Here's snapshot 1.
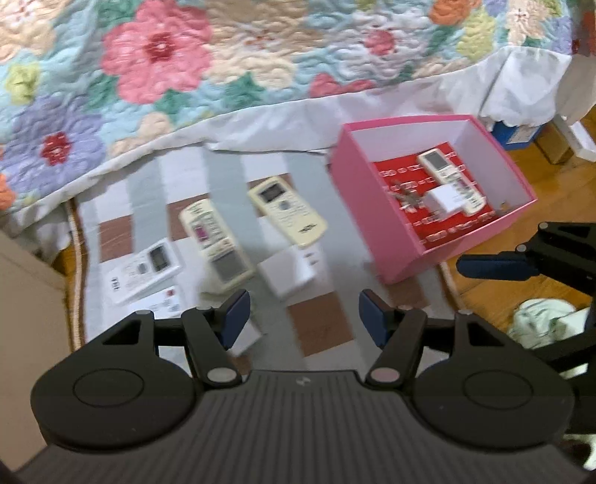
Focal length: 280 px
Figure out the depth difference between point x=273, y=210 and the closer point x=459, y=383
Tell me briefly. Roughly 34.3 cm.
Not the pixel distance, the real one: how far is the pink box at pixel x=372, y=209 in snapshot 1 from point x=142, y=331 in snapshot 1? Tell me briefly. ~31.1 cm
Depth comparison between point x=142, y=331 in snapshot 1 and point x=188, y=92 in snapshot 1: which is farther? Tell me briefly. Farther: point x=188, y=92 in snapshot 1
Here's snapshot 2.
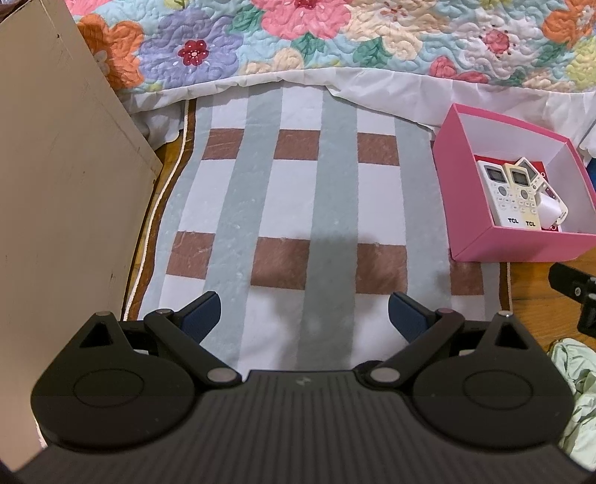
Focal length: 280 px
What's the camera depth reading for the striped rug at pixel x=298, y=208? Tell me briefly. It's about 39.9 cm away.
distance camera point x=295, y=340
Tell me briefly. Maybe 32.3 cm.
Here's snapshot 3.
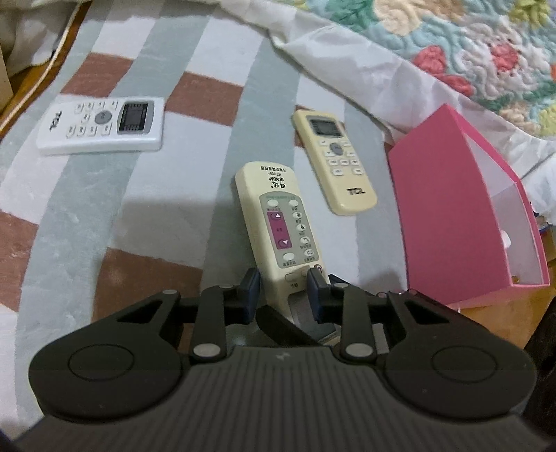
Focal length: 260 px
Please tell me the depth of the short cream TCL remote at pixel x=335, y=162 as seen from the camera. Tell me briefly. Close to 24.3 cm.
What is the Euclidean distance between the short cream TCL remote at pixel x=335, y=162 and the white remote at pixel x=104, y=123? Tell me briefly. It's about 21.3 cm.
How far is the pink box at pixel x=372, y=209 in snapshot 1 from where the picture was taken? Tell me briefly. It's about 34.6 cm away.
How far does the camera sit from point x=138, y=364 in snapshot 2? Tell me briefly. Around 5.7 cm.
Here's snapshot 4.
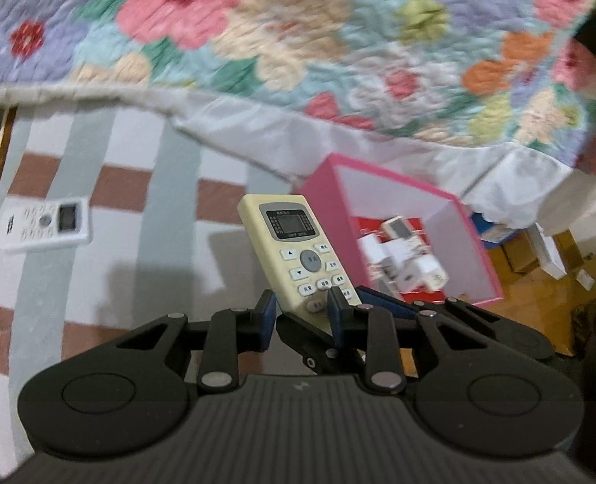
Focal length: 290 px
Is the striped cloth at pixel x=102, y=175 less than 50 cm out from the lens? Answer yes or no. Yes.
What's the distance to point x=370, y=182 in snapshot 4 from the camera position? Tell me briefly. The camera is 39.2 cm from point x=370, y=182 in snapshot 4.
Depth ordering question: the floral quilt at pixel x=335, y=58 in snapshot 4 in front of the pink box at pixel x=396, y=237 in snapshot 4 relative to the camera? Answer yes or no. Yes.
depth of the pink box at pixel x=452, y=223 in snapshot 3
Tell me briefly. Roughly 20.4 cm from the viewpoint.
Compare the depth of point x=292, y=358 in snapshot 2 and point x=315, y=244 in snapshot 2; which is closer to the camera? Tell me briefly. Looks like point x=292, y=358 in snapshot 2.
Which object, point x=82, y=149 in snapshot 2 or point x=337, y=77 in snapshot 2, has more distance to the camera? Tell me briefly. Point x=337, y=77 in snapshot 2 is more distant.
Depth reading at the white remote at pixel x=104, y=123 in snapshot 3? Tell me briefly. Looks like 16.9 cm.
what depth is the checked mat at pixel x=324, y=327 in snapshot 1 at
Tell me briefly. Maybe 33.6 cm.
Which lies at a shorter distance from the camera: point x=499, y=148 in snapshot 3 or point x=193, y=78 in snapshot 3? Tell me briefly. Point x=193, y=78 in snapshot 3 is closer to the camera.
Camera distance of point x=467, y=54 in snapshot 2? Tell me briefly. It's about 30.6 cm away.
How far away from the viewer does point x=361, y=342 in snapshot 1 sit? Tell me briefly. 33.1 cm from the camera.
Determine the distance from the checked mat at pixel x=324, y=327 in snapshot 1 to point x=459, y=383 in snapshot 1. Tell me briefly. Estimated: 29.7 cm.
